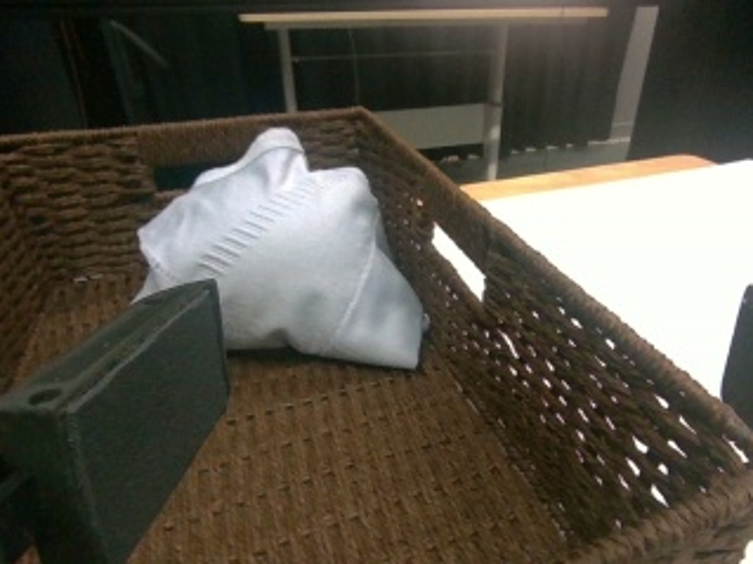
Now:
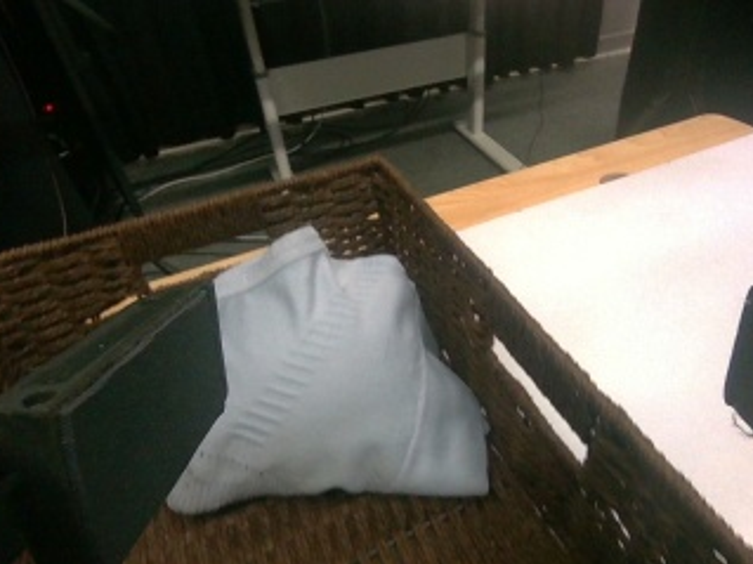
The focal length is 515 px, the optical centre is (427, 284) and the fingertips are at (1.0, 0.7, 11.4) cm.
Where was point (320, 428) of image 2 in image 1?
[273, 267]
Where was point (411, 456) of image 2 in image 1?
[350, 314]
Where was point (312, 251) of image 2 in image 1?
[292, 147]
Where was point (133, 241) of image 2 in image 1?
[149, 143]
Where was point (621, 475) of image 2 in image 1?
[504, 279]
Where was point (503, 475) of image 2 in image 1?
[435, 362]
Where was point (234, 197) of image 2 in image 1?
[238, 121]
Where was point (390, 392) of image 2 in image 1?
[337, 254]
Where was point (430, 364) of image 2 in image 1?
[379, 255]
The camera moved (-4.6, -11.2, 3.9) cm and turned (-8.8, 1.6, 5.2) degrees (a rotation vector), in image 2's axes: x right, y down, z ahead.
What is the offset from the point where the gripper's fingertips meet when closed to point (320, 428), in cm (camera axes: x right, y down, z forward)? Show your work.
Same point in image 1: (273, 267)
Lens distortion: small
Corrected for the turn = (273, 267) rotated by (8.8, -1.6, -5.2) degrees = (250, 202)
Parallax in y = 202 − 428 = -226 px
Pixels from centre = 202 − 284 = -82 px
Depth = (focal length × move down − pixels from centre × move ahead) / parallax = (515 × (-11.2) − (-82) × 3.9) / (-226) = (-5768 − (-319.8)) / (-226) = -5448.2 / (-226) = 24.1 cm
Right of the camera = (x − centre x) × depth / focal length = (320 − 427) × 24.1 / 515 = -5.0 cm
Down from the camera = (y − centre y) × depth / focal length = (428 − 284) × 24.1 / 515 = 6.7 cm
Offset = (right, down, depth) − fingertips = (-5.0, 6.7, 24.1) − (1.0, 0.7, 11.4) = (-6.0, 6.0, 12.7) cm
Would the fingertips close on that exact spot? no
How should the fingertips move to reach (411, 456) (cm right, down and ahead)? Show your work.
Same point in image 1: (350, 314)
Lens distortion: small
Corrected for the turn = (350, 314) rotated by (8.8, -1.6, -5.2) degrees = (335, 242)
Parallax in y = 242 − 456 = -214 px
Pixels from centre = 242 − 284 = -42 px
Depth = (focal length × move down − pixels from centre × move ahead) / parallax = (515 × (-11.2) − (-42) × 3.9) / (-214) = (-5768 − (-163.8)) / (-214) = -5604.2 / (-214) = 26.2 cm
Right of the camera = (x − centre x) × depth / focal length = (411 − 427) × 26.2 / 515 = -0.8 cm
Down from the camera = (y − centre y) × depth / focal length = (456 − 284) × 26.2 / 515 = 8.8 cm
Offset = (right, down, depth) − fingertips = (-0.8, 8.8, 26.2) − (1.0, 0.7, 11.4) = (-1.8, 8.1, 14.8) cm
Would the fingertips close on that exact spot? no
